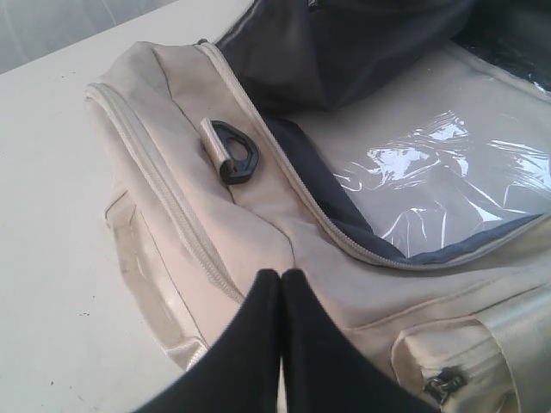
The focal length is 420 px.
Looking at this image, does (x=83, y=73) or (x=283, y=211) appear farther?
(x=83, y=73)

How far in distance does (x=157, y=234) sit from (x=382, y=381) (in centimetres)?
18.0

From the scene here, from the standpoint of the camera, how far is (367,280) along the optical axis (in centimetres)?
20.4

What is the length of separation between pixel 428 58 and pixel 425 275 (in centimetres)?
30.3

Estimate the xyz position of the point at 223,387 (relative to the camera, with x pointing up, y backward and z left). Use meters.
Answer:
(-0.031, -0.065, 0.008)

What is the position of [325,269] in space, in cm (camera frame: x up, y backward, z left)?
(-3.8, -19.4, -2.4)

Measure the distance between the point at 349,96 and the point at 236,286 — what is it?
0.219 m

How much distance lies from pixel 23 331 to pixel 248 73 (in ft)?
0.935

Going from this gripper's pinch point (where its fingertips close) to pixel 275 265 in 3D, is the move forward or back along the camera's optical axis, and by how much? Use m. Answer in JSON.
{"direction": "forward", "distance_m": 0.065}

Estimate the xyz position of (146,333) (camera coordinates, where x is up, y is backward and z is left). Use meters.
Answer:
(-0.117, -0.342, 0.102)

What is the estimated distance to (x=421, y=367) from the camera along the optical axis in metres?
0.177

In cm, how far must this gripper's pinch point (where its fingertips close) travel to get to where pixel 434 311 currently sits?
9.4

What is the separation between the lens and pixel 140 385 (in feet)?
1.043

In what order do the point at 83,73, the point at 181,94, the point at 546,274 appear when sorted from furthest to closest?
the point at 83,73 > the point at 181,94 > the point at 546,274

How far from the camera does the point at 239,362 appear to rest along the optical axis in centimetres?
7.3

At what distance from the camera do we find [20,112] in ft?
1.804

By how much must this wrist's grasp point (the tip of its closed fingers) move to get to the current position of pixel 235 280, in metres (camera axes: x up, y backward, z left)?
(-0.012, -0.080, 0.020)

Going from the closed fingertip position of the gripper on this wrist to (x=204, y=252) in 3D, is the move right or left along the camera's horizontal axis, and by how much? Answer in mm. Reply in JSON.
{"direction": "left", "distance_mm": 35}

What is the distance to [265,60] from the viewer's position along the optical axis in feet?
1.066

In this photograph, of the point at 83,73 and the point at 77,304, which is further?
the point at 83,73

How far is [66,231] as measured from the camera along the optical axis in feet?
1.377

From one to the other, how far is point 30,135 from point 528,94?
54.5cm

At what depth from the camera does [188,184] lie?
213 millimetres

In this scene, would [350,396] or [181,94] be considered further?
[181,94]

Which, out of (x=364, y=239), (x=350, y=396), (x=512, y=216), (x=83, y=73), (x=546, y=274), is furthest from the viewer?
(x=83, y=73)

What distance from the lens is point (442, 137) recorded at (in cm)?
39.1

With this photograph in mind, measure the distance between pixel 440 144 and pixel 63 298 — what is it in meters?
0.362
